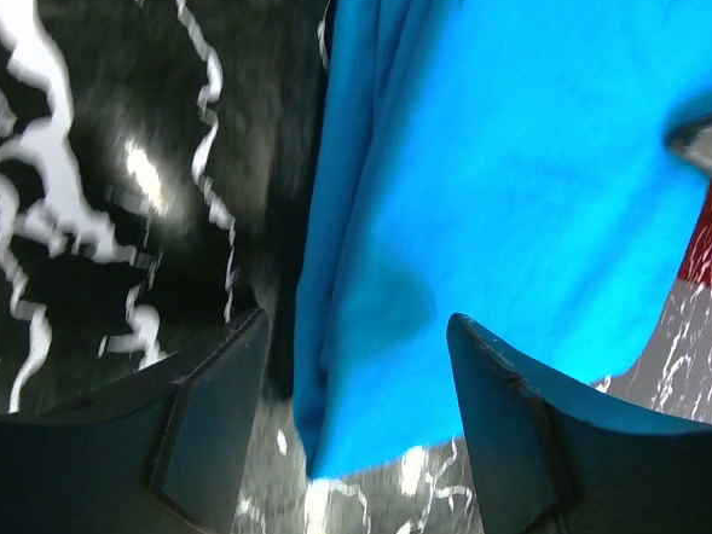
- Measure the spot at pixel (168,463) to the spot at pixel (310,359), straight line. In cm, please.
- 7.4 cm
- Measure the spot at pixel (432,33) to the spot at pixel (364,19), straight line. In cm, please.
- 2.1 cm
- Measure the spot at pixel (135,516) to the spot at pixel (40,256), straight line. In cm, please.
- 7.4 cm
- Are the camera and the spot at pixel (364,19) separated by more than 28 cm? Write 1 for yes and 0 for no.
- 0
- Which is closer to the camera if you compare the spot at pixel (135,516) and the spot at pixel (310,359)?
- The spot at pixel (135,516)
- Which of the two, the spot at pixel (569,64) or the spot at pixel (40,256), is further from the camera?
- The spot at pixel (569,64)
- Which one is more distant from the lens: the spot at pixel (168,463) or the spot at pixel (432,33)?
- The spot at pixel (432,33)
